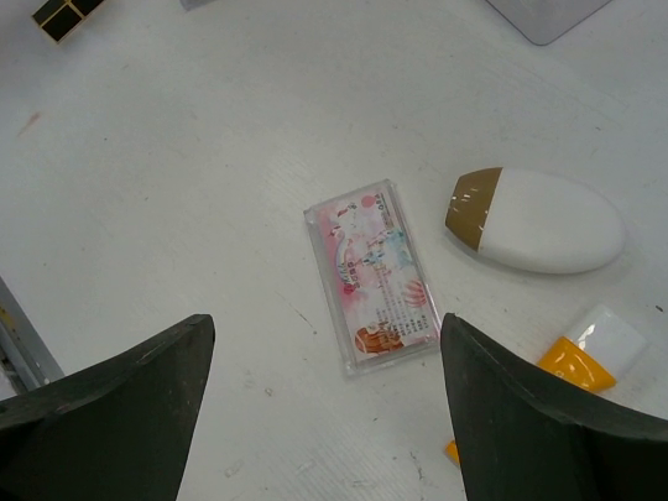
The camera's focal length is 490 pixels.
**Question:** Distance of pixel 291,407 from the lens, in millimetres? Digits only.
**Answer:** 302

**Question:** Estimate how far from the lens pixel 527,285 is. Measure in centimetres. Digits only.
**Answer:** 28.7

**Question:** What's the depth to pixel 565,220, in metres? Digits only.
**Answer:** 0.271

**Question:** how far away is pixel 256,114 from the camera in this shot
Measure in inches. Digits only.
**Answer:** 15.4

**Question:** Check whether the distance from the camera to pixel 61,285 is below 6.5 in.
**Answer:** No

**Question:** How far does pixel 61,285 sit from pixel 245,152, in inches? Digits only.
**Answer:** 7.2

